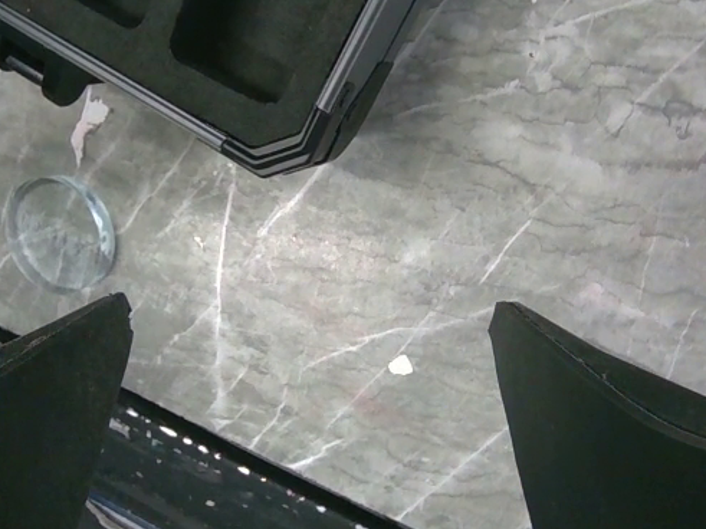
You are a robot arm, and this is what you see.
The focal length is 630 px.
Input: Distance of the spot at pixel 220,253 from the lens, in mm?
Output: 275 mm from the camera.
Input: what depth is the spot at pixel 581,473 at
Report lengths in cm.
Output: Close to 9.8 cm.
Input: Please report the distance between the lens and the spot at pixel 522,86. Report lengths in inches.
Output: It's about 8.7 in away.
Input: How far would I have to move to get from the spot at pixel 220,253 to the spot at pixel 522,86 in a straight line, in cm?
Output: About 14.3 cm.
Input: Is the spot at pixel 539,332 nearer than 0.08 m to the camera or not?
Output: No.
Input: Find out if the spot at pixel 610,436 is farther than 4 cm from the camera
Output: Yes.
